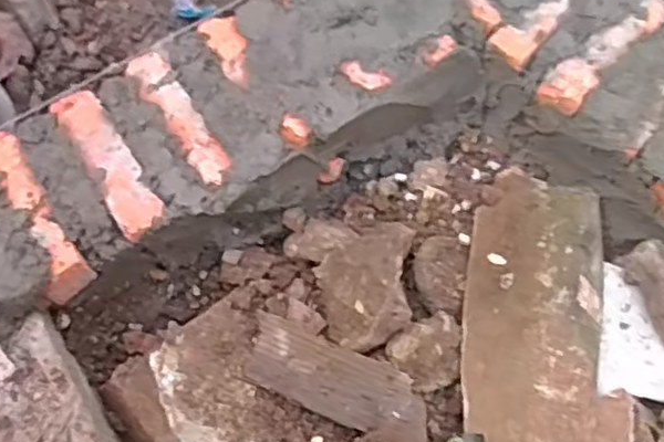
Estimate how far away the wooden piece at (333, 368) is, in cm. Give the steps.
Opposite edges: (251, 347), (424, 422)
True span ≈ 16.9 cm
Apparent span = √((424 - 251)² + (422 - 347)²) = 189 px
Focal length ≈ 720 px
Distance = focal length × true span / apparent span = 720 × 16.9 / 189 = 64.4 cm
